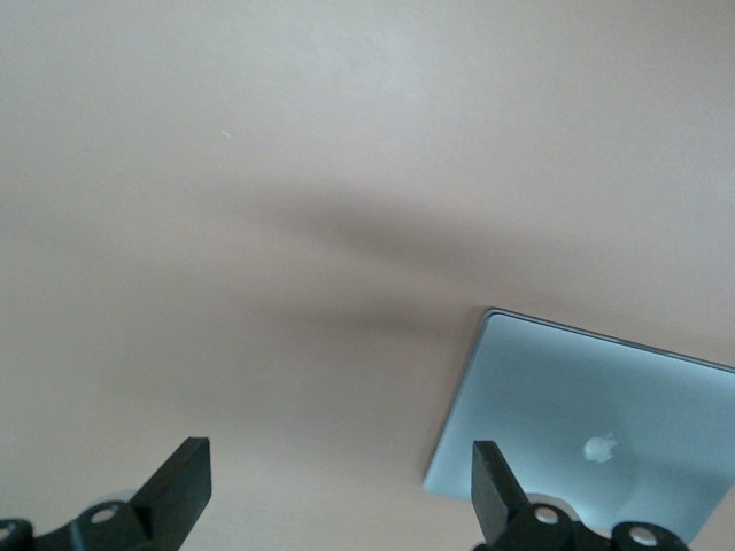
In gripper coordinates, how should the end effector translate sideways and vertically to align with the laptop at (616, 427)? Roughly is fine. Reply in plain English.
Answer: The gripper should go 10 inches to the right and 4 inches down.
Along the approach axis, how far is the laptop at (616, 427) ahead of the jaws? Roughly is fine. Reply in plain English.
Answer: Estimated 10 inches.
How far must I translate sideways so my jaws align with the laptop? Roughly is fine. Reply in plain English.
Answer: 10 inches to the right, more or less.
